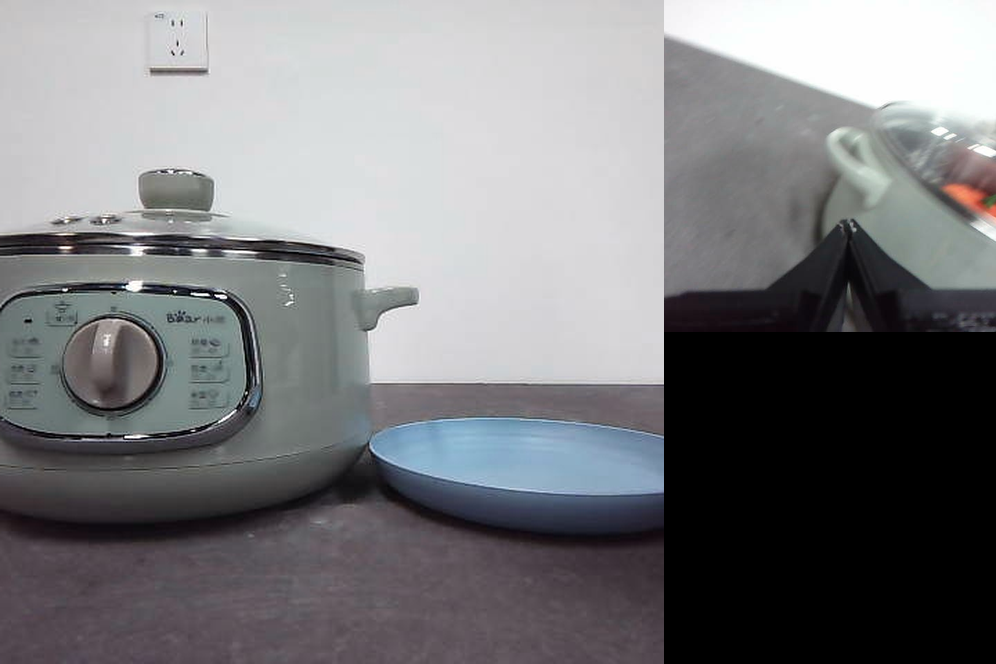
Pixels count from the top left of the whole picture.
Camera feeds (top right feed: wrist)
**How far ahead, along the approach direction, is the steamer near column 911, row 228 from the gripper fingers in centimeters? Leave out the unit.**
6.6

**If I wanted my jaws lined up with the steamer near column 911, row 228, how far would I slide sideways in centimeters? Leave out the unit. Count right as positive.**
+4.3

